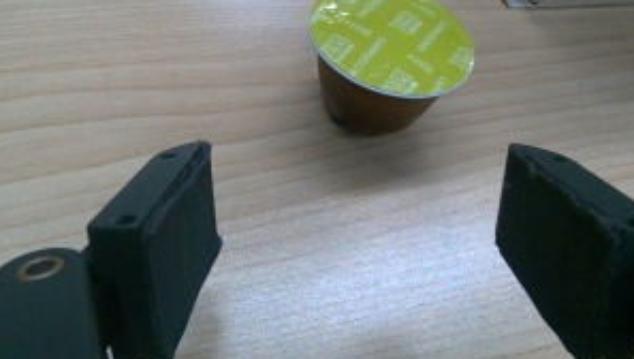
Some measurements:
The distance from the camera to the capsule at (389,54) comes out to 5.4 inches.
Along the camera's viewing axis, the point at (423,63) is 5.5 inches out.
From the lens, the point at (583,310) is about 3.0 inches away.
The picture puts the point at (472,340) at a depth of 5.1 inches.
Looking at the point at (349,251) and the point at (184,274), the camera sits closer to the point at (184,274).
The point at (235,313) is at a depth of 4.9 inches.
